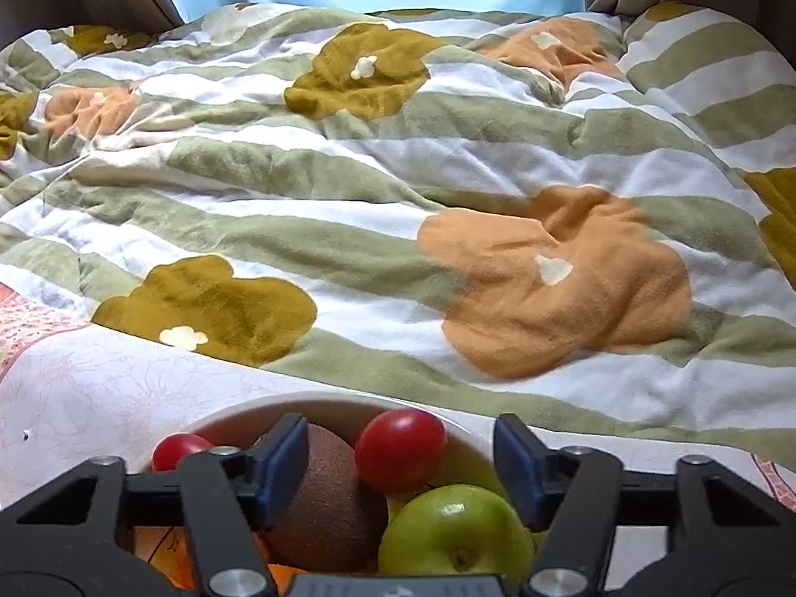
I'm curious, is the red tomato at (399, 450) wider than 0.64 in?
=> Yes.
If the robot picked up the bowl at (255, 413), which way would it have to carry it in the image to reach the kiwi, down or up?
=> Down.
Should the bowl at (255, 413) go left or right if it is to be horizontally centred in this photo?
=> Right.
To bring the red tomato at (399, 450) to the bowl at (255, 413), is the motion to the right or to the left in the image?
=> Left.
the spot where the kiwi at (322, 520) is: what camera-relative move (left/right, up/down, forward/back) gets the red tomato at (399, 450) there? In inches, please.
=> Left 1.1 in; down 1.0 in; back 0.1 in.
